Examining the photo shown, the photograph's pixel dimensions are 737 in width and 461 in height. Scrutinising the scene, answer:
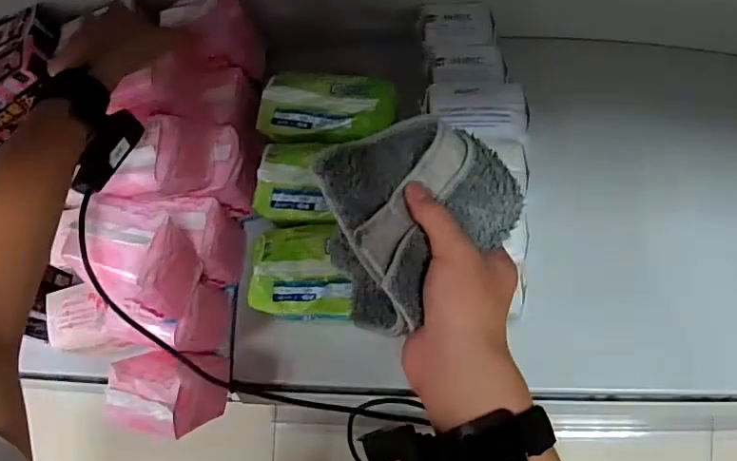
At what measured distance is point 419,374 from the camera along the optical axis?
332 millimetres

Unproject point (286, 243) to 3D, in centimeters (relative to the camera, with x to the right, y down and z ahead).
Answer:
(-7.3, 1.1, 51.7)

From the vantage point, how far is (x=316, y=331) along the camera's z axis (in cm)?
58.7

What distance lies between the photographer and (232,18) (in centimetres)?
60.2

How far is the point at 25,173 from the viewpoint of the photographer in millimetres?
324

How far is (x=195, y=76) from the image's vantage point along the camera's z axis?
55.9 centimetres

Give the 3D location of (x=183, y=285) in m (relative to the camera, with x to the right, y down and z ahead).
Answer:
(-0.170, 0.047, 0.518)

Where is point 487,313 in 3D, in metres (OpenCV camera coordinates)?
(0.067, 0.046, 0.324)

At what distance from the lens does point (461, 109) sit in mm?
556

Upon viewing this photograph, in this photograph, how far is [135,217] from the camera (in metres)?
0.457

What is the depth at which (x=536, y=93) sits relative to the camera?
82.0 centimetres

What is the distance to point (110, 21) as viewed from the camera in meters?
0.492
